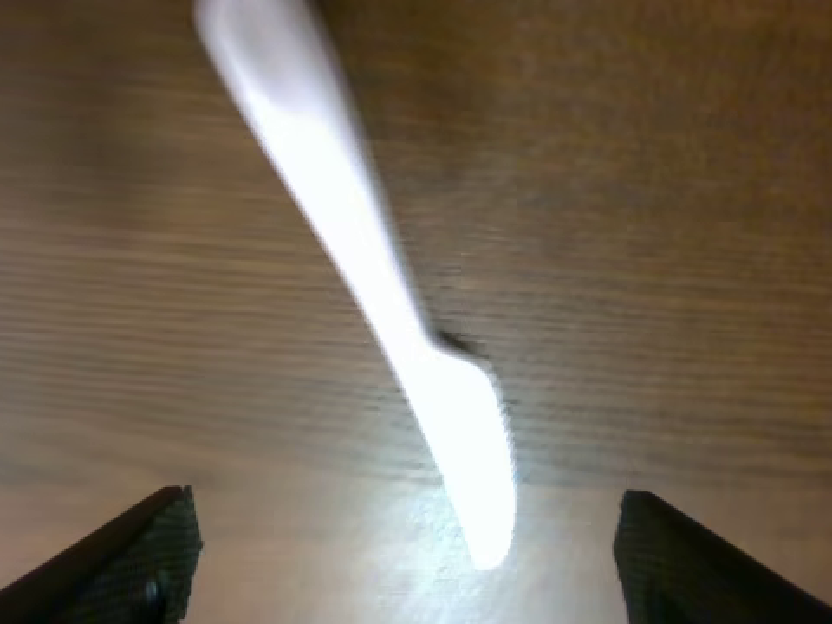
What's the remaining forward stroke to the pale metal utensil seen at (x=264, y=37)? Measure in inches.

2.6 inches

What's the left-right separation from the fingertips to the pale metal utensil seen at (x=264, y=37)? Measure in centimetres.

left: 3.1 centimetres

